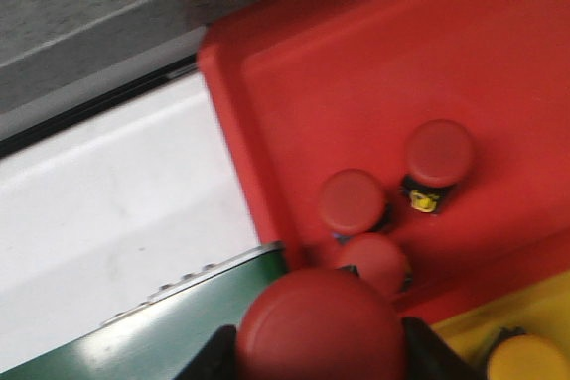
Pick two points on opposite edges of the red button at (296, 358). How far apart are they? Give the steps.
Physical span: about 3.4 cm
Endpoints: (237, 363), (404, 349)
Apparent span = sqrt((404 - 237)^2 + (363 - 349)^2) = 168 px
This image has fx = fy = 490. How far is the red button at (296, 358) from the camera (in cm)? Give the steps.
Depth = focal length * physical span / apparent span = 490 * 3.4 / 168 = 9.9 cm
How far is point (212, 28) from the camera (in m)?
0.346
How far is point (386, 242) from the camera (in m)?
0.258
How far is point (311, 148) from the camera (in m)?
0.359
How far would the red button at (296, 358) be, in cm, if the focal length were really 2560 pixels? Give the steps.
Depth = focal length * physical span / apparent span = 2560 * 3.4 / 168 = 51.8 cm
